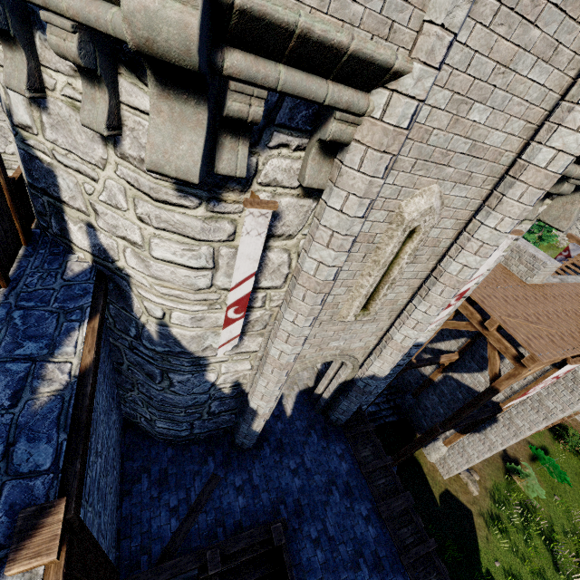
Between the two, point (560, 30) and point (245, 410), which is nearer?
point (560, 30)

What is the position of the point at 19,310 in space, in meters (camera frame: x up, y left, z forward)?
(-0.25, 3.35, 3.59)

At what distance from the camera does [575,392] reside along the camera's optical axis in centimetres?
1010

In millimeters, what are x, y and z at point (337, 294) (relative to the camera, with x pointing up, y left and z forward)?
(-90, -856, 5219)

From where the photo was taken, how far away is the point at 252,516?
679 centimetres

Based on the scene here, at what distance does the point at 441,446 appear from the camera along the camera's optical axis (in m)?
14.7

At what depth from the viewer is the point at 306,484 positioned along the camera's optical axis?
7.60 m

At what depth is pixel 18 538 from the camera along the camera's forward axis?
2158mm

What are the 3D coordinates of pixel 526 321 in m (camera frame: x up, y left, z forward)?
(-0.98, -7.40, 9.05)

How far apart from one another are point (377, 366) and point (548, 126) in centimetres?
533

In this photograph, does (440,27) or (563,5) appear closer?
(440,27)

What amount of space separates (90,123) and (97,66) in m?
0.54

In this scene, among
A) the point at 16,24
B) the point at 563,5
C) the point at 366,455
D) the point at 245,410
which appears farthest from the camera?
the point at 366,455

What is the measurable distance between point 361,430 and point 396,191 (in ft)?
25.3

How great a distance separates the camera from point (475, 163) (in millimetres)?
4145

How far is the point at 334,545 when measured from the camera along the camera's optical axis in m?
6.81

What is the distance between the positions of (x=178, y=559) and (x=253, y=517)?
5.52 feet

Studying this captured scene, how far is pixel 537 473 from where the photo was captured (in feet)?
55.4

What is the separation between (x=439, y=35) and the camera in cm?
235

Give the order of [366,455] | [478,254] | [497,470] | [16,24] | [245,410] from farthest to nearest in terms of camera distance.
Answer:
[497,470] → [366,455] → [245,410] → [478,254] → [16,24]

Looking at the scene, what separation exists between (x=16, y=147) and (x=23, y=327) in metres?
2.48

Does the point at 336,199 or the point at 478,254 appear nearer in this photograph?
the point at 336,199

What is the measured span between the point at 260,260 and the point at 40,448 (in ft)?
9.93
